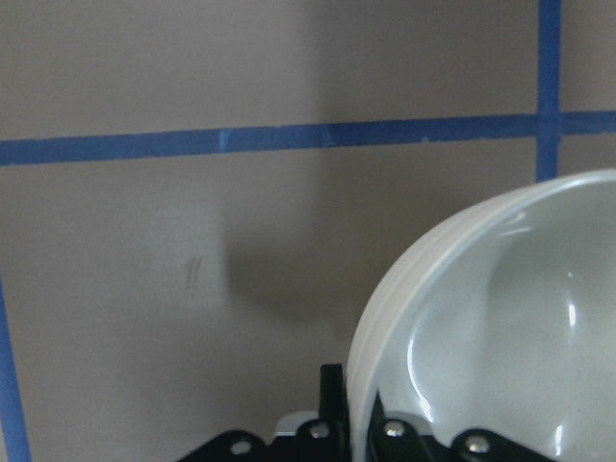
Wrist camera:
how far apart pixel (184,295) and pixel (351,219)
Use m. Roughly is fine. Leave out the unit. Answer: 0.08
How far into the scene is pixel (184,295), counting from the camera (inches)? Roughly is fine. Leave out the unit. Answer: 8
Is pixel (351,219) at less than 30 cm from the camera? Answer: Yes
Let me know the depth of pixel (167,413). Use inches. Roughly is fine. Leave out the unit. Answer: 8
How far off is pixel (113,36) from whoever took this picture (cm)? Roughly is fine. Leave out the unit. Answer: 18
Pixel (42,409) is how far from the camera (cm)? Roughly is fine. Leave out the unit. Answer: 20
